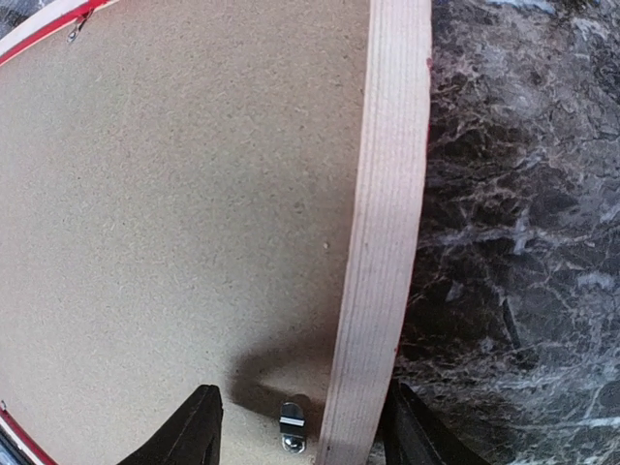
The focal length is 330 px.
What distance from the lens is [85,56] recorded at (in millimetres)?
115

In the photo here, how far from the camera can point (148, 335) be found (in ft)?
0.370

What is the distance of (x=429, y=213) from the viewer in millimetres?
89

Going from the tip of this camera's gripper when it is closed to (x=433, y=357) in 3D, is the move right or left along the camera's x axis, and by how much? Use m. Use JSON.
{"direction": "right", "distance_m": 0.040}

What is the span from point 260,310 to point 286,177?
41 mm

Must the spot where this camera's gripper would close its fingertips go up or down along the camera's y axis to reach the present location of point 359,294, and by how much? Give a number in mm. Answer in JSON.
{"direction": "up", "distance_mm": 35}

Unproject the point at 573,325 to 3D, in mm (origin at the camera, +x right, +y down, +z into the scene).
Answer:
(83, 28, 75)

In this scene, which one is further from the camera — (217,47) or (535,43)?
(217,47)

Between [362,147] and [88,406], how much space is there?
0.179 meters

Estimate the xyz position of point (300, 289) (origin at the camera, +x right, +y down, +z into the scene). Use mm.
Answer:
(0, 17, 97)

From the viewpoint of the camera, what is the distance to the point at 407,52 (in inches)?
3.21

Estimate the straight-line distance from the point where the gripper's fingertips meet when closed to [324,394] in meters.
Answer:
0.008

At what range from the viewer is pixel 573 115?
71 millimetres

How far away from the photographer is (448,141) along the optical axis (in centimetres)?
8.5

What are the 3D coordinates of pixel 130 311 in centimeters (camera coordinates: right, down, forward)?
(-6.6, 3.0, 11.5)

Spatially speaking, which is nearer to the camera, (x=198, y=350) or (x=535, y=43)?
(x=535, y=43)

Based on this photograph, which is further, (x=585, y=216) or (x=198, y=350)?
(x=198, y=350)

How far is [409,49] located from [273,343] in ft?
0.319

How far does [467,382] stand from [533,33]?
0.111 meters

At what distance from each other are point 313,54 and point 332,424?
0.378 ft

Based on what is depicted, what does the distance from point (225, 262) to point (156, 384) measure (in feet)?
0.206

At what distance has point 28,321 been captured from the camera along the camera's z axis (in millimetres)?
144

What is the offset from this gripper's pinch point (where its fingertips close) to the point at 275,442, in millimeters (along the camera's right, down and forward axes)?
(-10, 23, 9)

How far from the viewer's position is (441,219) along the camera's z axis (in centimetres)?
8.8

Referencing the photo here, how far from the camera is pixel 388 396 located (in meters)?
0.089
